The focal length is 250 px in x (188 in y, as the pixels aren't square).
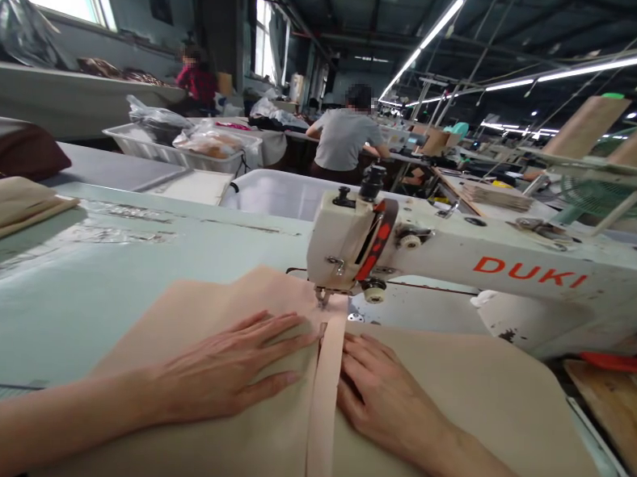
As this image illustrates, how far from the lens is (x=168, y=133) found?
55.73 inches

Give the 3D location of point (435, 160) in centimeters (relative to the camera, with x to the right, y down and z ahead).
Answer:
(94.7, -82.9, 196.5)

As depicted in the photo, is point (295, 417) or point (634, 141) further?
point (634, 141)

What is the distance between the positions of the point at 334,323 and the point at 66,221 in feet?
1.62

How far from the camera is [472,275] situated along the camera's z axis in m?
0.22

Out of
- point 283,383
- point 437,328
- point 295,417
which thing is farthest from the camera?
point 437,328

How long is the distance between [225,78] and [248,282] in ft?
16.55

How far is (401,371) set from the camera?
237mm

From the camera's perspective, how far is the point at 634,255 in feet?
0.70

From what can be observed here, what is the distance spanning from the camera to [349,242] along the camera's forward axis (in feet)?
0.72

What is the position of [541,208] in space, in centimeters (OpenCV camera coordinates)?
(144.3, -26.0, 149.6)

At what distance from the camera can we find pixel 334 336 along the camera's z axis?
0.952 ft

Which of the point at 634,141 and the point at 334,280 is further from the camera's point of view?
the point at 634,141

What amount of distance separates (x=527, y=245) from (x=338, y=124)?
1668 millimetres

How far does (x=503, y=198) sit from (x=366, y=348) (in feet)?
4.35

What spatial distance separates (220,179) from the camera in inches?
34.26

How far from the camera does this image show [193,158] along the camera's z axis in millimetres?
1390

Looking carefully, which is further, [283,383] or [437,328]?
[437,328]

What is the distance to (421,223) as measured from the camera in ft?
0.67

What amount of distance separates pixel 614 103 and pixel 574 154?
8.2 cm

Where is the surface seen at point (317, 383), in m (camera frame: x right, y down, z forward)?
(0.000, 0.191, 0.240)

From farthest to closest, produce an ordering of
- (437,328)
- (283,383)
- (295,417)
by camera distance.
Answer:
(437,328) > (283,383) > (295,417)

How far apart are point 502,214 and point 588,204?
0.34m
